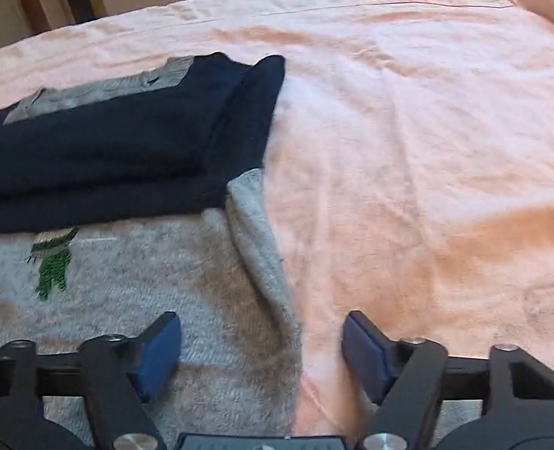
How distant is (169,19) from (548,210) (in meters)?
0.52

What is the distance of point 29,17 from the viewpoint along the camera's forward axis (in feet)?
4.14

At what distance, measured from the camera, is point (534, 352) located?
127 millimetres

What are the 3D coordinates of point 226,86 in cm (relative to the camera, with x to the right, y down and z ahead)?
(-3.5, -9.8, 28.6)

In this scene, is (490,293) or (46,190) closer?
(490,293)

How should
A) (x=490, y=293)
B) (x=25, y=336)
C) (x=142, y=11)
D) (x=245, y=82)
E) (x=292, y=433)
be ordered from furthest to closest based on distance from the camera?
(x=142, y=11) → (x=245, y=82) → (x=25, y=336) → (x=490, y=293) → (x=292, y=433)

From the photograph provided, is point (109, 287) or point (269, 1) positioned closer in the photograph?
point (109, 287)

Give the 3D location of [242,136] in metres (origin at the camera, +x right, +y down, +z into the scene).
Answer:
(-0.020, -0.051, 0.240)

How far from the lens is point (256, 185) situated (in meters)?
0.21

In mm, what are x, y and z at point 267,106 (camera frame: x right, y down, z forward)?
(-6, -76, 264)

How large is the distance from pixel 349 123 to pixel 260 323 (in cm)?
14.3

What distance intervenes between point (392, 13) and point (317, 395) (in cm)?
38.9

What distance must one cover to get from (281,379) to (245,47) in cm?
32.5

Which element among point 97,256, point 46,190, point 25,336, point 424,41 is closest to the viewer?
point 25,336

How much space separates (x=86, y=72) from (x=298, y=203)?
1.151 ft

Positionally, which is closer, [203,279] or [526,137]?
[203,279]

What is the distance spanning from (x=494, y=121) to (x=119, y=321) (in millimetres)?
234

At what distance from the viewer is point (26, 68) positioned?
50.3 centimetres

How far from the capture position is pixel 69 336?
167mm

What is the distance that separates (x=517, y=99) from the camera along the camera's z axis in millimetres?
245

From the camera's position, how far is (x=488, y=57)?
11.58 inches

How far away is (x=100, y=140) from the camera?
0.26m

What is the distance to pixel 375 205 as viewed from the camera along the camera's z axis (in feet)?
0.64
